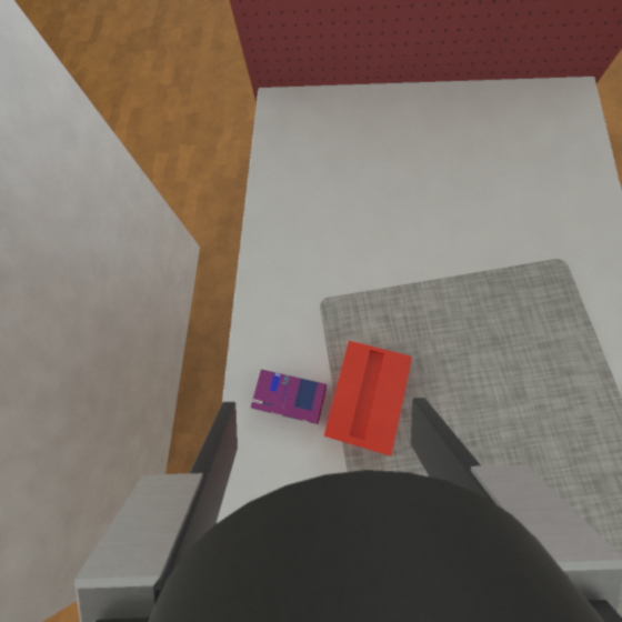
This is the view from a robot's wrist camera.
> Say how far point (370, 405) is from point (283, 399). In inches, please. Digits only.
4.1
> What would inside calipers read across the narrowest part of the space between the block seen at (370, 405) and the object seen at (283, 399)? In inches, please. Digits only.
0.5
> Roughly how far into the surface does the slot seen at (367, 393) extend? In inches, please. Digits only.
0.3
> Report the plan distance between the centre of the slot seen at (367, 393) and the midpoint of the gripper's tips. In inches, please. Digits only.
2.2
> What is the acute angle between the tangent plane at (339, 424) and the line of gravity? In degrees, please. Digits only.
90
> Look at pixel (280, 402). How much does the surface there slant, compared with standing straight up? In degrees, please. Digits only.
90
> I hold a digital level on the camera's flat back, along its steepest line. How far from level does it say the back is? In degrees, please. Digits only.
19
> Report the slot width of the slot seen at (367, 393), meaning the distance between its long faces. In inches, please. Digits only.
0.7
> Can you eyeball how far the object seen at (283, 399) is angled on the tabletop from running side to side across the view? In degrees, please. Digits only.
13
